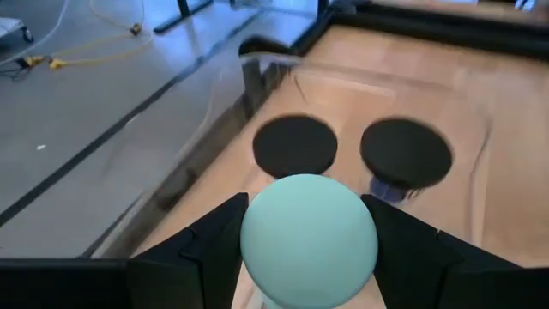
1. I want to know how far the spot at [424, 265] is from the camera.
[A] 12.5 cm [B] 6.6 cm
B
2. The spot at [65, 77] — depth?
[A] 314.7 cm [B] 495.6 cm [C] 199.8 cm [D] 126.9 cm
C
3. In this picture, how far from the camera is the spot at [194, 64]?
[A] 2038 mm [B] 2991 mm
A
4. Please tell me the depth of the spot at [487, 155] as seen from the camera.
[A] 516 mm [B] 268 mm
B
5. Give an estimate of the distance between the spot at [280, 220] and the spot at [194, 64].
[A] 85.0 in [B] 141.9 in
A
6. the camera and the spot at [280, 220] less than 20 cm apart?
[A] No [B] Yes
B
